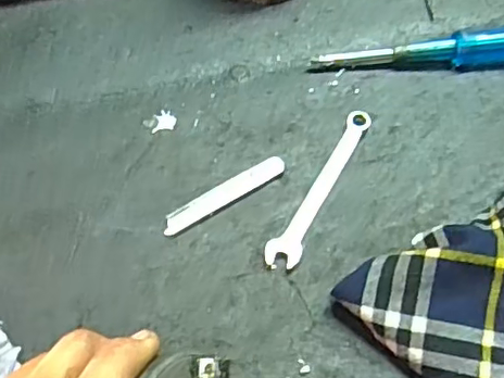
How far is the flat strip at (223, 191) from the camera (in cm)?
35.8
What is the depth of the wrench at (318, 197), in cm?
35.5
